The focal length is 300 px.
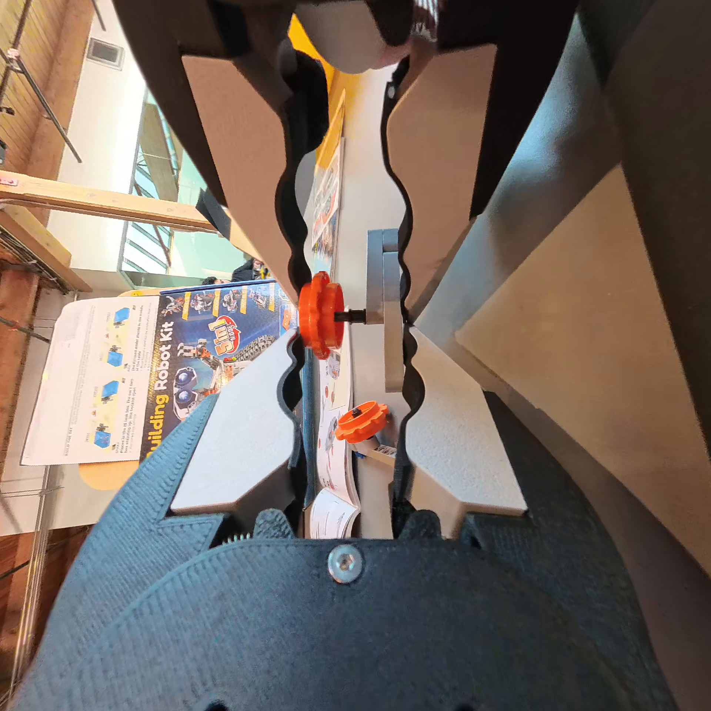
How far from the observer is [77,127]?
4069 mm

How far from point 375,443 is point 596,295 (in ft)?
0.493

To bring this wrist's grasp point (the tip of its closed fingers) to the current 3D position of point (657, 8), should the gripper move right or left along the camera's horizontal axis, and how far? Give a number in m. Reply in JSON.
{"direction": "right", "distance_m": 0.059}

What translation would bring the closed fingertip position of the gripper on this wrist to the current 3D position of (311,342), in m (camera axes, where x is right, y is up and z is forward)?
(-0.018, -0.009, -0.026)

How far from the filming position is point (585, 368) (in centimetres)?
8.7

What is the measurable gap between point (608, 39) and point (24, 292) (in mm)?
5095

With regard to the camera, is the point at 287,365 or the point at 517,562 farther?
the point at 287,365

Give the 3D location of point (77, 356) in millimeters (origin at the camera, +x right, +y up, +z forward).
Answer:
(-476, -2, 511)

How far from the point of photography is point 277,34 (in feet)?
0.240

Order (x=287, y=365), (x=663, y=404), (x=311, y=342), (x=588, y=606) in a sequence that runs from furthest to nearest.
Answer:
(x=311, y=342)
(x=287, y=365)
(x=663, y=404)
(x=588, y=606)

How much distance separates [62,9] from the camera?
4.203 meters

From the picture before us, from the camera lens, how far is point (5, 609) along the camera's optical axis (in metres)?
3.542

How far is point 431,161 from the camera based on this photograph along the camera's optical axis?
0.083 meters

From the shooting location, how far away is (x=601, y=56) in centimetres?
7.0

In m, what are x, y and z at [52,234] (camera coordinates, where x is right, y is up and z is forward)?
(-3.689, 1.473, 3.635)

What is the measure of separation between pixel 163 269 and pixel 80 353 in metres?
4.597

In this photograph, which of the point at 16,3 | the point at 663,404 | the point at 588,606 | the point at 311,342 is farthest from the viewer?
the point at 16,3

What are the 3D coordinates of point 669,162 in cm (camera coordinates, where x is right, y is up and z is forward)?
(5.9, 3.7, 5.6)

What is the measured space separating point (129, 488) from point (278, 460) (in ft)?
0.107

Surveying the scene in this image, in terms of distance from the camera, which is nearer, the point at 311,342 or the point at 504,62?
the point at 504,62

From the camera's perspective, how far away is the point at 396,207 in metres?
0.205

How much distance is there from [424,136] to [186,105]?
0.213 ft

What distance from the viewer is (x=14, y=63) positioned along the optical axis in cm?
296.0

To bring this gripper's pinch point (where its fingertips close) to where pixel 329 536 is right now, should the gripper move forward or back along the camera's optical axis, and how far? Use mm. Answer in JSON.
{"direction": "forward", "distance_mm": 115}

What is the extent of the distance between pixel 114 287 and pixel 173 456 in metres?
5.394

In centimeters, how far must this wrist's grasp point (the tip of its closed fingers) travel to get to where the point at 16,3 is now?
652.6
